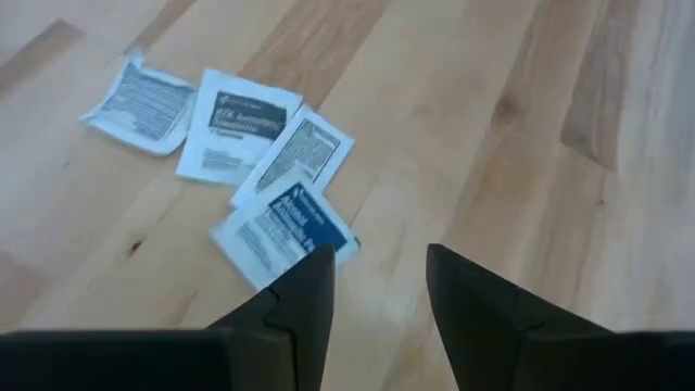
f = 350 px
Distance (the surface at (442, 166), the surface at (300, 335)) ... 14.2 centimeters
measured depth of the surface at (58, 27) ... 17.0 centimeters
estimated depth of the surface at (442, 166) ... 18.6 centimeters
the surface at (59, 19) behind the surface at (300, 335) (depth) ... 10.8 centimeters
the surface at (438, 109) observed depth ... 19.8 centimeters
